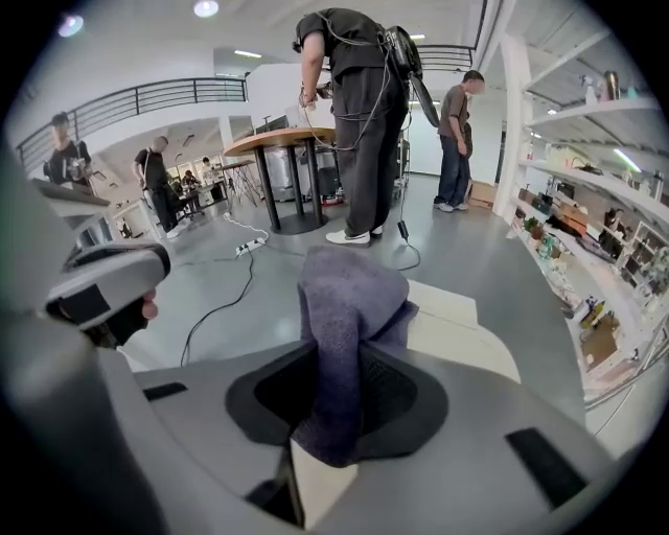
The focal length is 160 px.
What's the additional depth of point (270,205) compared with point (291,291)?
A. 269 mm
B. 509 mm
B

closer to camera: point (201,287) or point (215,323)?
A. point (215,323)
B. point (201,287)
A

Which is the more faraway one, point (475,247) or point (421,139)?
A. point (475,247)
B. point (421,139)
B

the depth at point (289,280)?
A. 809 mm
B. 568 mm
A

